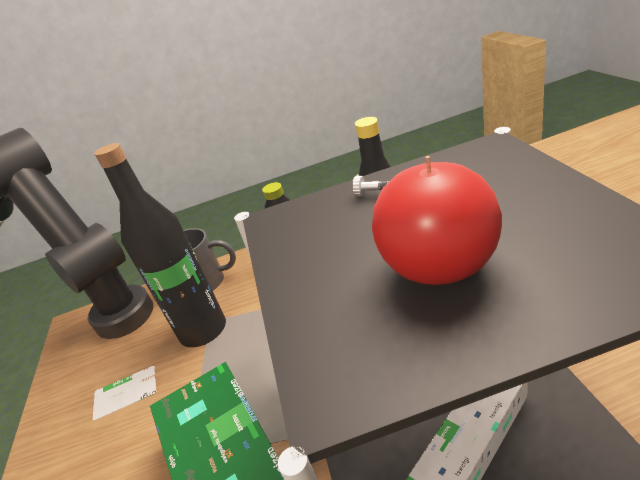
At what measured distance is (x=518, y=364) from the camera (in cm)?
24.4

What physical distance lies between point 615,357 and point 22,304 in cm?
285.6

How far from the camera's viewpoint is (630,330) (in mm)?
245

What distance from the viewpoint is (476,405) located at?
44.6cm

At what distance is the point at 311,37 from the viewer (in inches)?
108.38

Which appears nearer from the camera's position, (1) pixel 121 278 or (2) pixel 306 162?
(1) pixel 121 278

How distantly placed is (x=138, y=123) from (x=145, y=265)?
240.9 cm

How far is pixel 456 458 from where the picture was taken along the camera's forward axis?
40.9 cm

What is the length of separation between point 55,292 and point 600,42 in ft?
12.769

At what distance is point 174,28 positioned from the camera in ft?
8.303

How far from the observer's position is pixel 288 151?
3069mm

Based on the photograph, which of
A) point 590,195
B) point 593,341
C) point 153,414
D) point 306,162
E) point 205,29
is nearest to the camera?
point 593,341

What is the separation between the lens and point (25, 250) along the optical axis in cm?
290.7

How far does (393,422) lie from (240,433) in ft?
0.909

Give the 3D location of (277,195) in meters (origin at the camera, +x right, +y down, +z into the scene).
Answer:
(-0.064, -0.067, 0.697)

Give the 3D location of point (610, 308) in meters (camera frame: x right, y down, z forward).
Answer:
(0.164, 0.039, 0.260)

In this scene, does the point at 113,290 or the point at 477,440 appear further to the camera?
the point at 113,290
